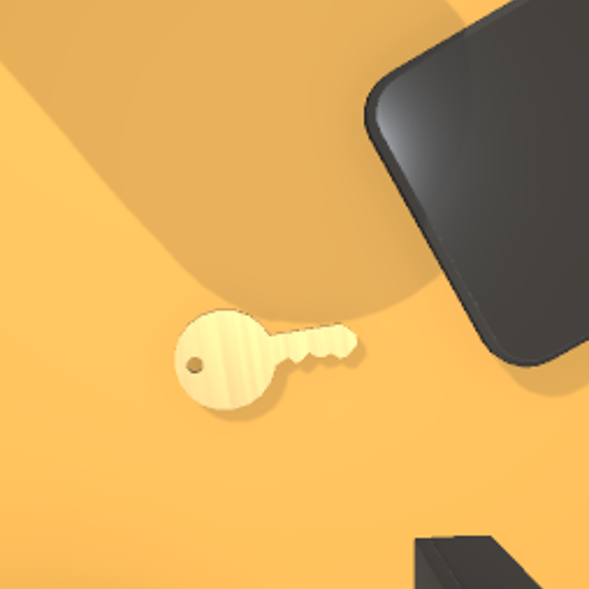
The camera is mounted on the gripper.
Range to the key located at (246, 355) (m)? 0.229
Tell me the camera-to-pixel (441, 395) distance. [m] 0.236
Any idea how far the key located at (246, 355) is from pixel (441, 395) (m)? 0.048
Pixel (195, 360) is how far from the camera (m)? 0.231
